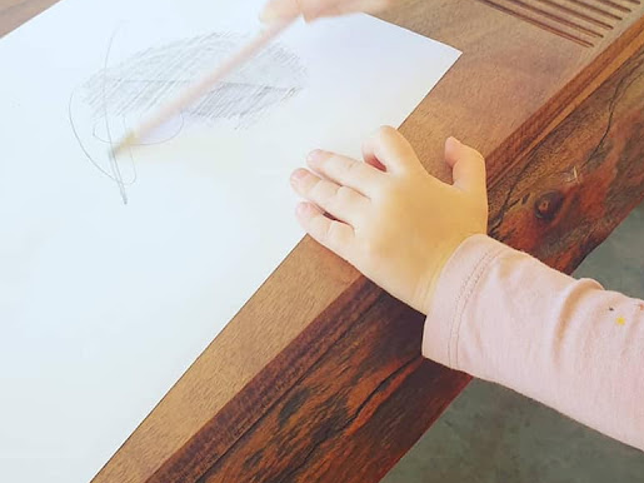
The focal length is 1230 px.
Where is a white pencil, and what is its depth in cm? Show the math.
Position in the image: (201, 85)
Endpoints: (111, 154), (294, 15)
Size in pixels = sqrt((294 - 111)**2 + (154 - 15)**2) = 230 px
True size ~ 12.0 cm
Depth = focal length * true size / size in pixels = 1230 * 12.0 / 230 = 64.2 cm
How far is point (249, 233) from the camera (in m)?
0.585
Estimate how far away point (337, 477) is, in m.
0.568
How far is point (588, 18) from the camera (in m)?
0.688
